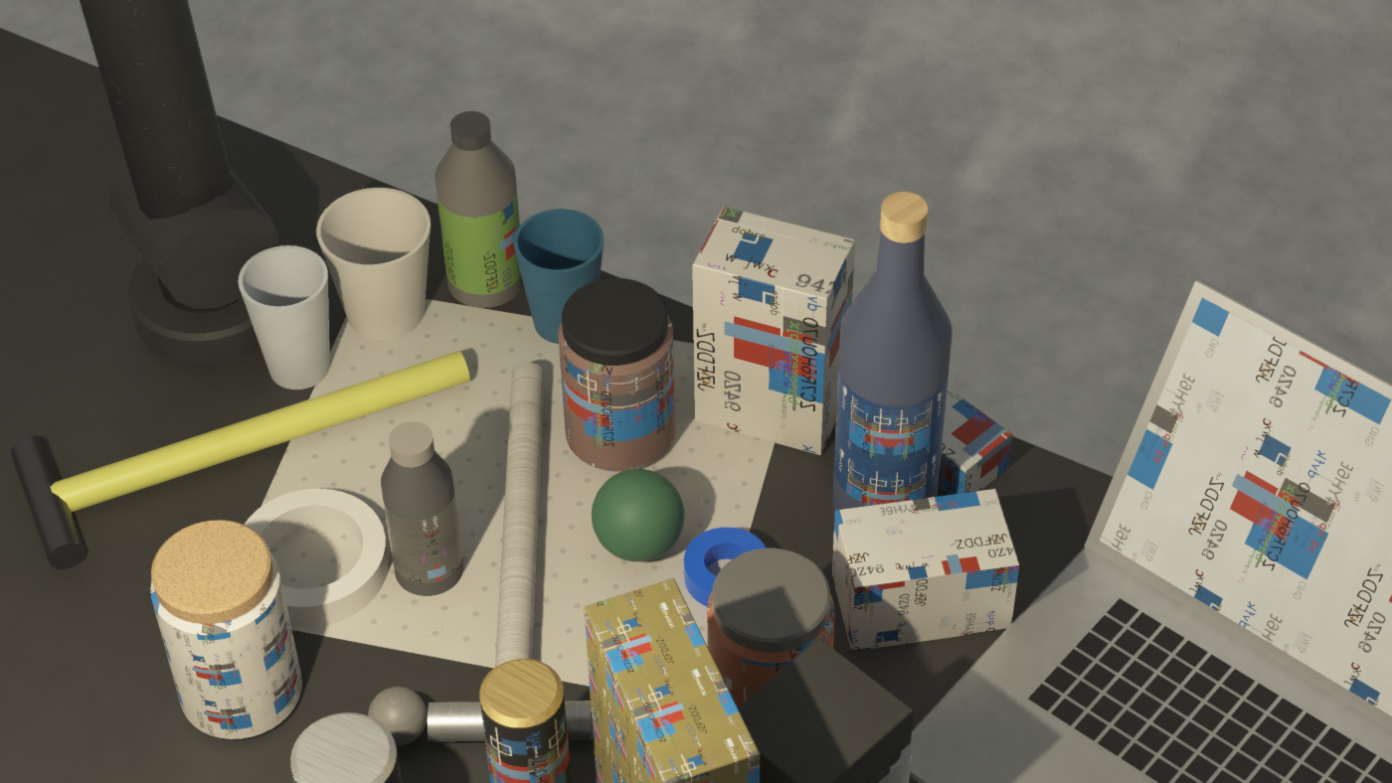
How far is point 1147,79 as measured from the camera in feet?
11.62

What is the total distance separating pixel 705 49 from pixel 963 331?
626 millimetres

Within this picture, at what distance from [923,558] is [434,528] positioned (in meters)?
0.34

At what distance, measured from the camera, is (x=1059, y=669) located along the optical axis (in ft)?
5.87

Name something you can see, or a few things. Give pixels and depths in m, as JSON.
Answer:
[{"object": "ball", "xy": [637, 515], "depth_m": 1.824}, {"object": "hammer", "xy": [207, 450], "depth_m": 1.917}]

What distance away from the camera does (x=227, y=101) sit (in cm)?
353.1

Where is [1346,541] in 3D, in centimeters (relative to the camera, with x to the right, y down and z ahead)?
(43.7, 10.0, 174.3)

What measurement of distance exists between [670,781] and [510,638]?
0.32 meters

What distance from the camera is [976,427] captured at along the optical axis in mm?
1901

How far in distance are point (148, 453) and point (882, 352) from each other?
22.06 inches

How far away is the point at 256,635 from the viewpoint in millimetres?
1697

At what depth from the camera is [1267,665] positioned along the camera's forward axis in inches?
70.51

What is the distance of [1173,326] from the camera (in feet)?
10.61

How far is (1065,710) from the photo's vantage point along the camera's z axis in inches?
69.54

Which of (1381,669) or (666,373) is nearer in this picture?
(1381,669)

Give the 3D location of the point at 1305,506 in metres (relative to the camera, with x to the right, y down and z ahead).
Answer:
(0.412, 0.078, 1.755)

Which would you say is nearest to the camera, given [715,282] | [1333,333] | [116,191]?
[715,282]
